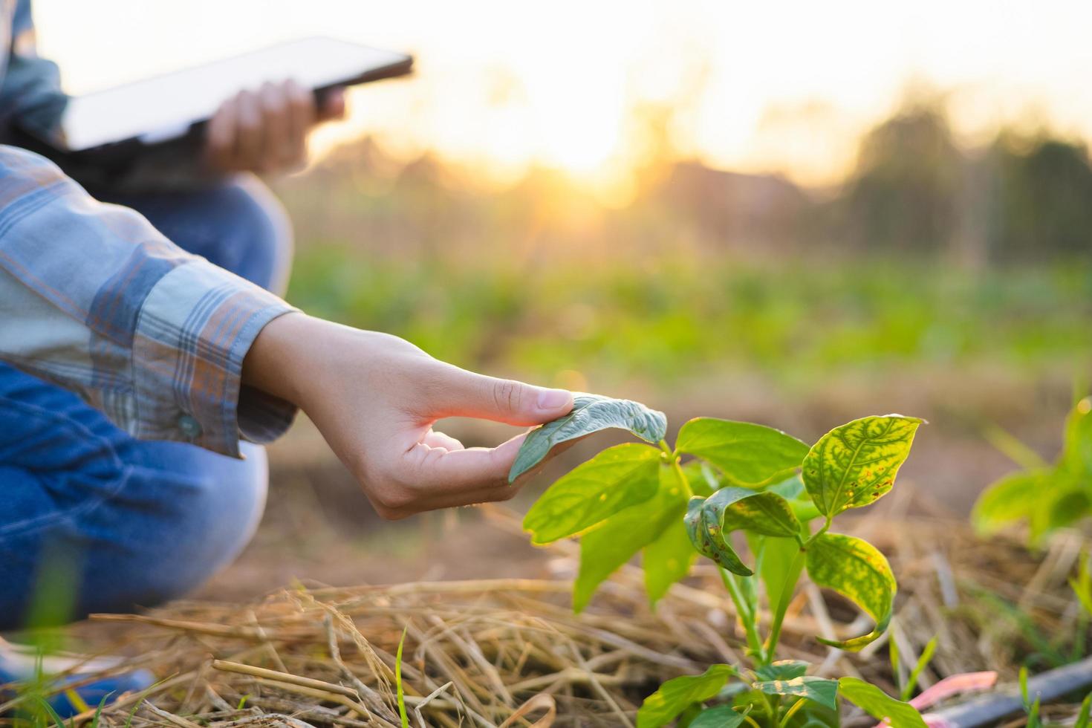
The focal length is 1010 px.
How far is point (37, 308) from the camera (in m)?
0.448
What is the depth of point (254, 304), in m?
0.444
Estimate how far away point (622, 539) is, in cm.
50.6
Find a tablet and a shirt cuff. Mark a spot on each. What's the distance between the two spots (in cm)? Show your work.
Tablet: at (209, 90), depth ~ 73.9 cm
Shirt cuff: at (204, 362), depth ~ 44.3 cm
Gap across the image ~ 22.2 cm
Depth gap = 73.9 - 44.3 = 29.6 cm
Straight-line distance = sqrt(gap across the image**2 + depth gap**2) = sqrt(22.2**2 + 29.6**2) = 37.0 cm
